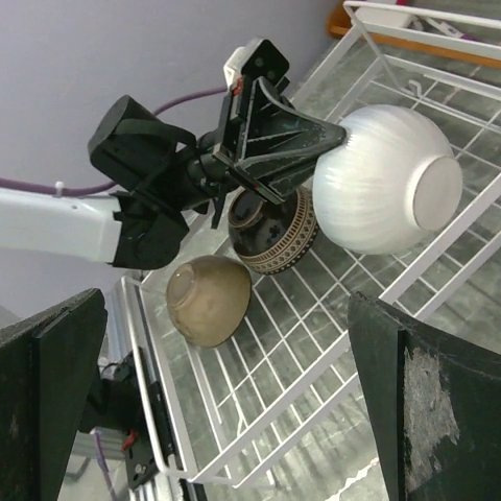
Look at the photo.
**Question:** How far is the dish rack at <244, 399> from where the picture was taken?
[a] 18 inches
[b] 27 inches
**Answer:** [a] 18 inches

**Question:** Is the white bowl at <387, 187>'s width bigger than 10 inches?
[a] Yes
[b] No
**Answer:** [b] No

